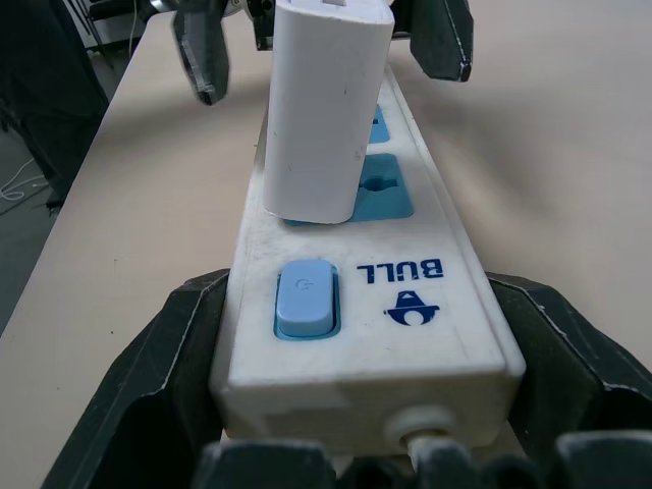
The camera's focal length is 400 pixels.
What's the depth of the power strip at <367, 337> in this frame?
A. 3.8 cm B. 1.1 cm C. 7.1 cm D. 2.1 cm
C.

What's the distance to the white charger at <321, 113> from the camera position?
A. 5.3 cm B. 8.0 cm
B.

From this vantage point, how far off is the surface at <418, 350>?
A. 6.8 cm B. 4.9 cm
A.

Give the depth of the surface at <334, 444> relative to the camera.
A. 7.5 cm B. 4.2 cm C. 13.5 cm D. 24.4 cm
A.

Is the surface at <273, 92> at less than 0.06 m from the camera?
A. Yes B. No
B.

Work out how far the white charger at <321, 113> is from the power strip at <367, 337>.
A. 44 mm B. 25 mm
A.

